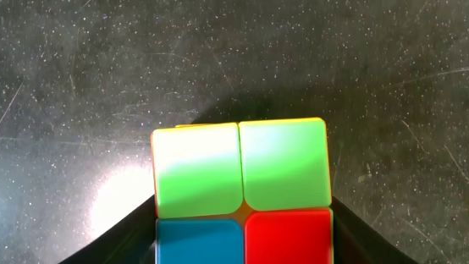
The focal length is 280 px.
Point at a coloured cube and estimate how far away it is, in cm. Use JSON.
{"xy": [287, 234], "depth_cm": 7.7}
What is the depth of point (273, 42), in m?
0.132
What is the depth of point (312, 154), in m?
0.081
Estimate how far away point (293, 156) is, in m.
0.081
